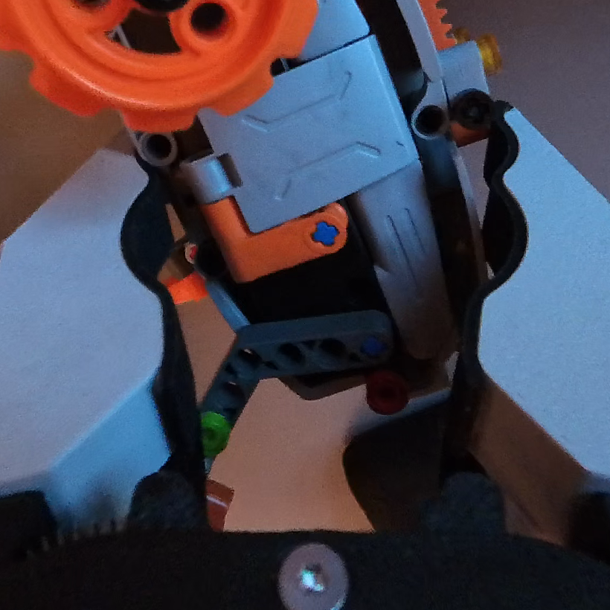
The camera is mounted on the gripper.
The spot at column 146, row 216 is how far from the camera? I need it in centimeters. roughly 10.2 cm
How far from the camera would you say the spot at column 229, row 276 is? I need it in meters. roughly 0.118 m
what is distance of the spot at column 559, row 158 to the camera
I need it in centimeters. roughly 10.5 cm
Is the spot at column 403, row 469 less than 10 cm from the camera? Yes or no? no
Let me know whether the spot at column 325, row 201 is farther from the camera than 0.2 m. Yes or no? no
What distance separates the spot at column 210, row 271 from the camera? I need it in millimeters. roughly 116 mm
